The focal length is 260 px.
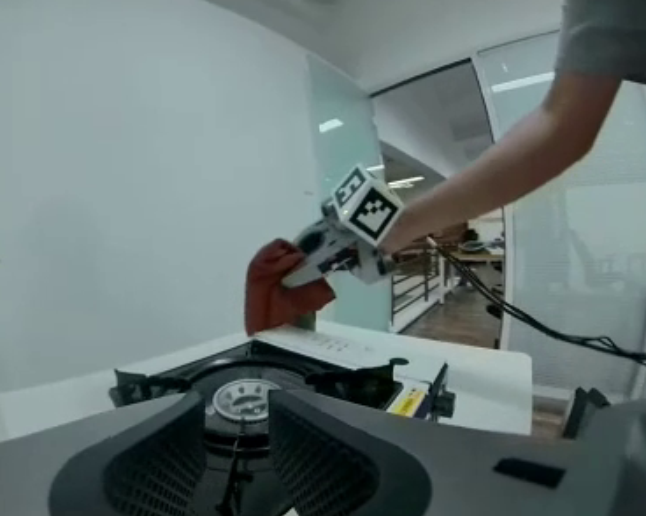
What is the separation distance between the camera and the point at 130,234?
2.540 feet

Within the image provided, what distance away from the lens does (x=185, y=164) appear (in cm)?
95.2

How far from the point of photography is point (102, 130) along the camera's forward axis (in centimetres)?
67.6

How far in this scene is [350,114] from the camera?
2.03 metres

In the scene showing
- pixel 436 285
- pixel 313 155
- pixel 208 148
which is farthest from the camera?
pixel 436 285

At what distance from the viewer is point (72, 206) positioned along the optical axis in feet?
1.99

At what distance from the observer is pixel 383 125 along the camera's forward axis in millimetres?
2482

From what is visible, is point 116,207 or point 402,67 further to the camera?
point 402,67

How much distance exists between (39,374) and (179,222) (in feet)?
2.53

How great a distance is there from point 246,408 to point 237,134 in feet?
4.14

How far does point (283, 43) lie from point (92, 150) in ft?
4.76

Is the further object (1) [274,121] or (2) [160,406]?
(1) [274,121]

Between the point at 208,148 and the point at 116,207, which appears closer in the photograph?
the point at 116,207

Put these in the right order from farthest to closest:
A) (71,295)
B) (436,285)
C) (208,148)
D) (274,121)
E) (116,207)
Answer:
(436,285), (274,121), (208,148), (116,207), (71,295)

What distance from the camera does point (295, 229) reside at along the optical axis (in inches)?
58.77

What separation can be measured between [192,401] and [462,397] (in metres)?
0.36

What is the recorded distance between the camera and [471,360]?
42.8cm

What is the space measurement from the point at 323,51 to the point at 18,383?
273.1cm

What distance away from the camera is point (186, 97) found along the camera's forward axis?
37.46 inches

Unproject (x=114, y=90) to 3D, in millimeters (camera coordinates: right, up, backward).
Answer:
(-739, 669, -698)

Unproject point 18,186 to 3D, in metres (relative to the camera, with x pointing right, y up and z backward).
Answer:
(-0.917, 0.242, -0.454)

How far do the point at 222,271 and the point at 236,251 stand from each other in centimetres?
11.7

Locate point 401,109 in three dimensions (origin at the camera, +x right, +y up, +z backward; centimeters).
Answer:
(80.0, 138.3, -242.6)
